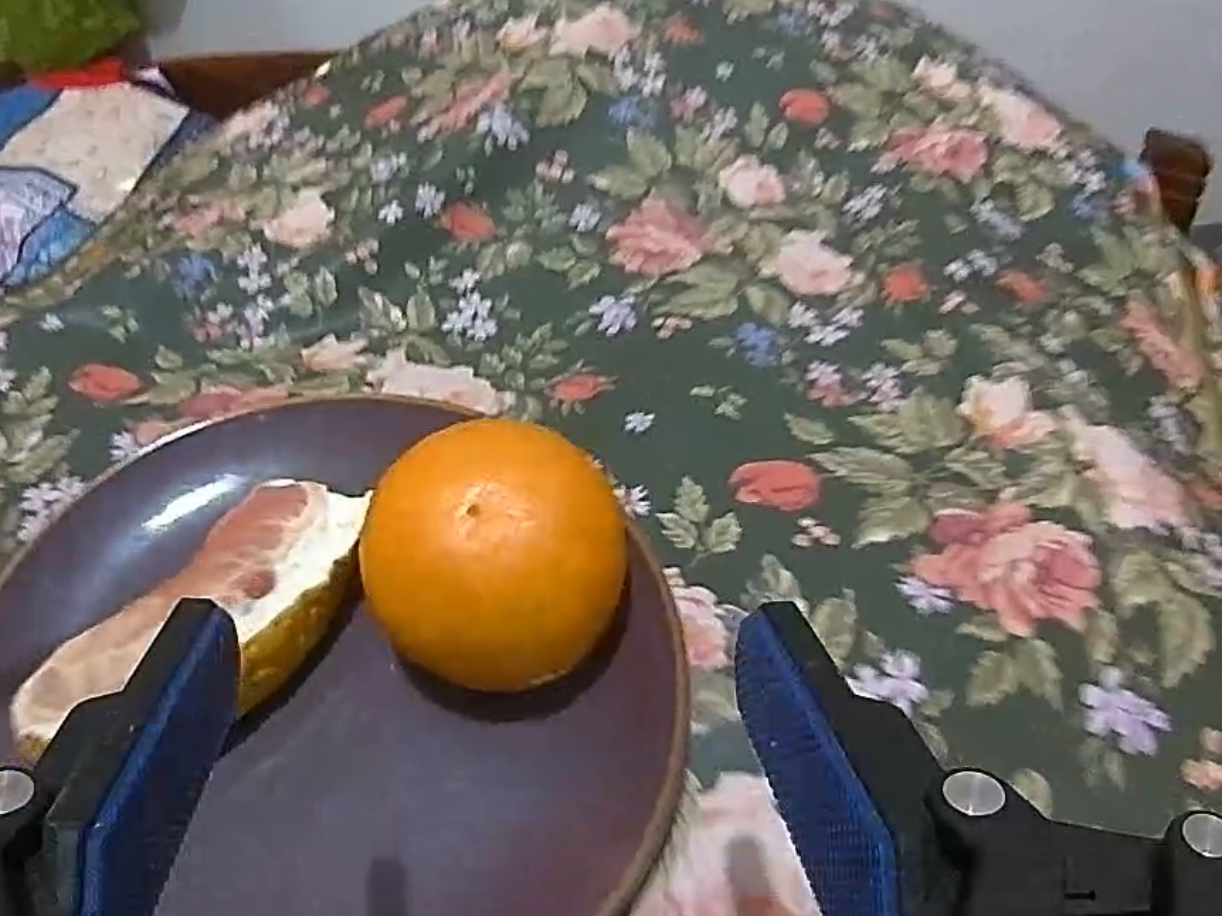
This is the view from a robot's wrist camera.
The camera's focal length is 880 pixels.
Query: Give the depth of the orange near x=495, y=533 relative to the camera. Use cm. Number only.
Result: 19.1
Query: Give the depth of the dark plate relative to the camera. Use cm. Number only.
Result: 18.1
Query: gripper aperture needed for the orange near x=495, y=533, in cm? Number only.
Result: 6.2
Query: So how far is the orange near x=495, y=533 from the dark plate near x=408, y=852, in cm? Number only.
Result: 7.7
